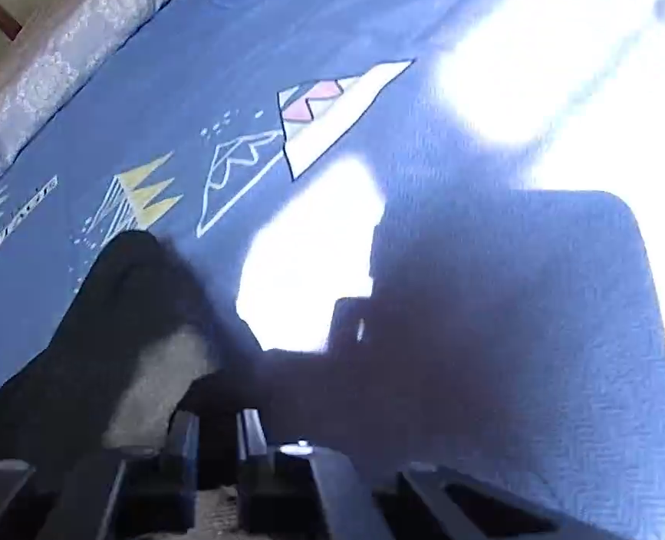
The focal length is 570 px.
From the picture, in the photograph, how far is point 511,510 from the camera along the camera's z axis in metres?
0.077

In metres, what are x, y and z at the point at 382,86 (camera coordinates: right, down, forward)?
(0.026, -0.087, 0.263)

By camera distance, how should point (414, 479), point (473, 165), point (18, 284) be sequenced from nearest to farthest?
1. point (414, 479)
2. point (473, 165)
3. point (18, 284)

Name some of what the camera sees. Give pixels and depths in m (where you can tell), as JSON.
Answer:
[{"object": "sheet", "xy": [301, 27], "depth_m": 0.384}, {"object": "pants", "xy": [110, 350]}]

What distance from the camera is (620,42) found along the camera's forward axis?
19.3 centimetres

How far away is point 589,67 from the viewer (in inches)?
7.59

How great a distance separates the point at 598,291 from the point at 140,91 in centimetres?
50.0

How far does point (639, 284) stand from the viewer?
5.28 inches

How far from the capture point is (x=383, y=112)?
0.809 ft

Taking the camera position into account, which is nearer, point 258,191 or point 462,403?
point 462,403

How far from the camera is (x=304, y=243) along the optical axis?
221 millimetres

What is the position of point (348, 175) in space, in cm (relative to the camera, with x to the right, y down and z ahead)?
(0.7, -3.8, 23.2)

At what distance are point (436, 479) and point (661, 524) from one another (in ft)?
0.193

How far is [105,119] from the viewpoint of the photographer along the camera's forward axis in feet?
1.796

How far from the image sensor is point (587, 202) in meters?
0.160

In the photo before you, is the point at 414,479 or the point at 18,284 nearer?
the point at 414,479

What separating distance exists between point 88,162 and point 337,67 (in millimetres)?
293

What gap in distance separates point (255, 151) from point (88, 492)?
9.60 inches
